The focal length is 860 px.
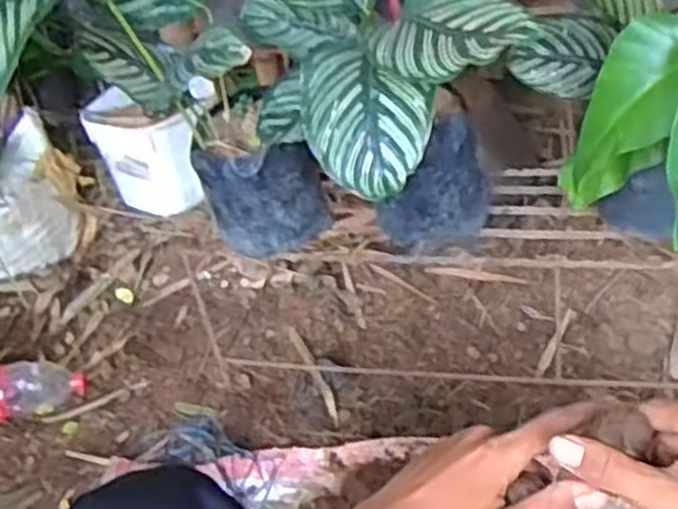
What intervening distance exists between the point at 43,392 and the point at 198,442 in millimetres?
342

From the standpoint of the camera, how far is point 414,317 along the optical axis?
1.435 meters

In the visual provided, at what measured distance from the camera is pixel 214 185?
108.7cm

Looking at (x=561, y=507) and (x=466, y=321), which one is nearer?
(x=561, y=507)

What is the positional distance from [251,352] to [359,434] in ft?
0.956

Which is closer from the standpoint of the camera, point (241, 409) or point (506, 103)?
point (241, 409)

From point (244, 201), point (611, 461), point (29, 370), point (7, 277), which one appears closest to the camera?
point (611, 461)

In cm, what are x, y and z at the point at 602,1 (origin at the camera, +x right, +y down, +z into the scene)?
(27.8, -26.7, 90.7)

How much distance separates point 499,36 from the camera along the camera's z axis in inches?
30.56

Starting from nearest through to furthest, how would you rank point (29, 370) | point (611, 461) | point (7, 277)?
point (611, 461)
point (29, 370)
point (7, 277)

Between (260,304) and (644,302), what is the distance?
0.643 metres

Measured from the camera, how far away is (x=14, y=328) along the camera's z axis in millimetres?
1648

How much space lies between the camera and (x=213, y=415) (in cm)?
129.8

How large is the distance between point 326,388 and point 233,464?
203 mm

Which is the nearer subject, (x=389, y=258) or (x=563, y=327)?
(x=563, y=327)

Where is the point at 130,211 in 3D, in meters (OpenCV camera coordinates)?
(-0.479, -0.099, 1.971)

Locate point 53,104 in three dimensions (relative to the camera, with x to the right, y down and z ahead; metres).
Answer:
(-0.727, -0.381, 2.192)

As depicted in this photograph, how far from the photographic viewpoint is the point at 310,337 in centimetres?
144.2

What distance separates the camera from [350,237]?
5.383 feet

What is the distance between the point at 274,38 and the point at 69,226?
898 millimetres

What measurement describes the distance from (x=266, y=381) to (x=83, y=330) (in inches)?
17.19

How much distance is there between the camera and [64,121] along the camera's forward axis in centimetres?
228.4

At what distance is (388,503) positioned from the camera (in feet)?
1.606
